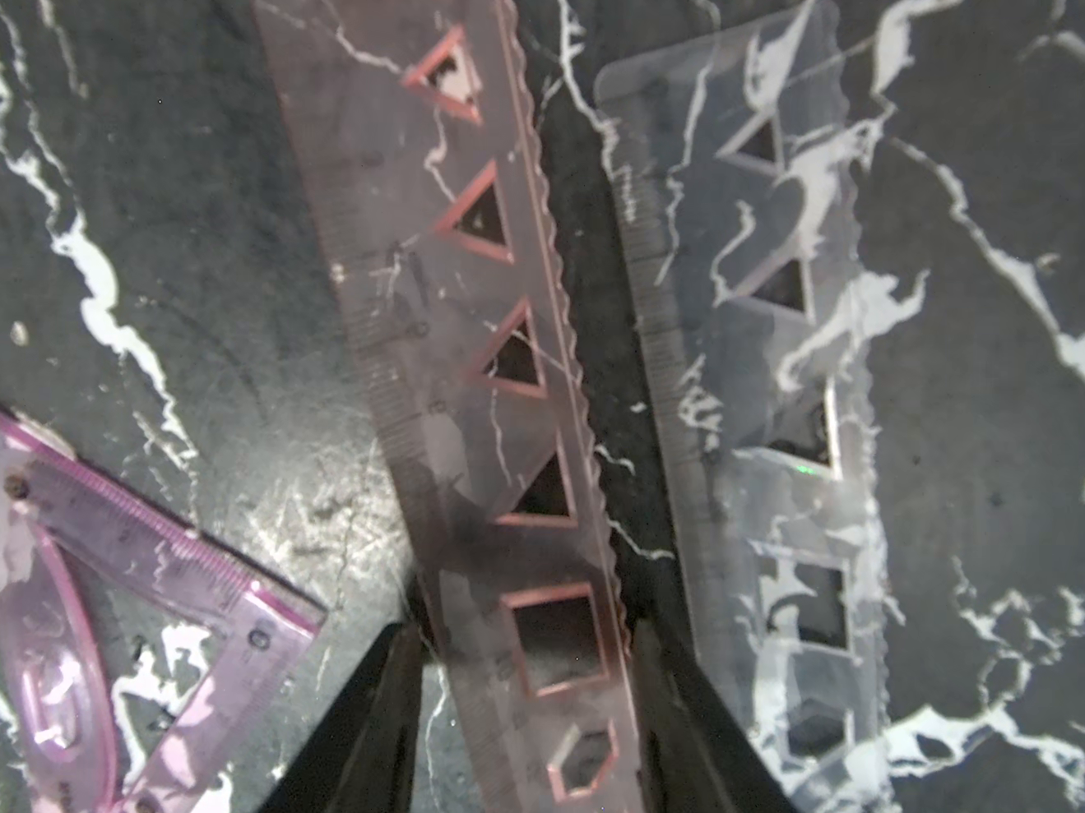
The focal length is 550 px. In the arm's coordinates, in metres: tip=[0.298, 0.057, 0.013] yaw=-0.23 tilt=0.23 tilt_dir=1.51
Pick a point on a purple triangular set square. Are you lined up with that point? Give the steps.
Purple triangular set square: at (131, 603)
Spot straight below the gripper: (533, 644)
Offset right in the image ~ -0.072 m
Offset up in the image ~ 0.004 m
Image right, in the arm's axes = (cos(yaw), sin(yaw)) = (cos(-0.23), sin(-0.23)) = (0.974, -0.228)
Image up, in the arm's axes = (-sin(yaw), cos(yaw)) = (0.228, 0.974)
Move = offset right * image right + offset up * image up = -0.072 * (0.974, -0.228) + 0.004 * (0.228, 0.974) = (-0.069, 0.020) m
Target = tip + move = (0.298, 0.057) + (-0.069, 0.020) = (0.229, 0.077) m
Distance to move = sqrt((-0.069)**2 + 0.020**2) = 0.072 m
Lined up (within 0.02 m)? 0.072 >= 0.02, so no
